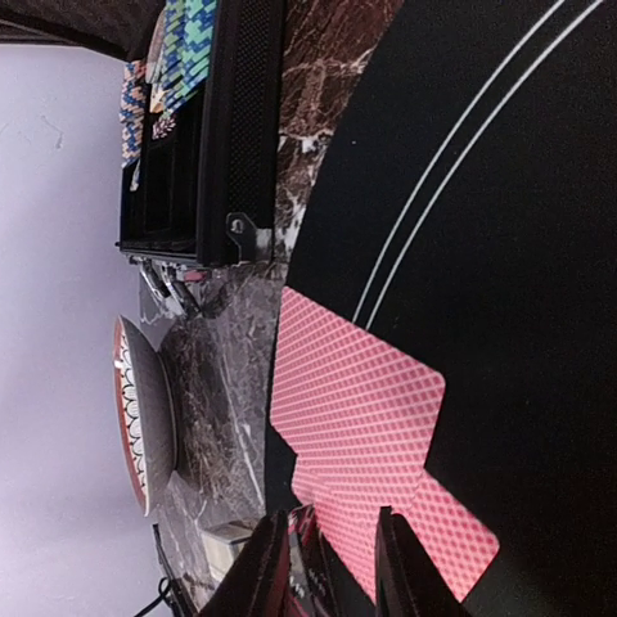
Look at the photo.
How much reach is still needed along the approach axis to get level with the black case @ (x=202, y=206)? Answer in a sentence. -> The along-axis distance from the fingertips to the black case @ (x=202, y=206) works out to 10.4 centimetres.
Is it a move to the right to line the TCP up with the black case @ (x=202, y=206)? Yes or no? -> No.
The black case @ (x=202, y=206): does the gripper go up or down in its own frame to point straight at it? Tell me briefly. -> The gripper should go up.
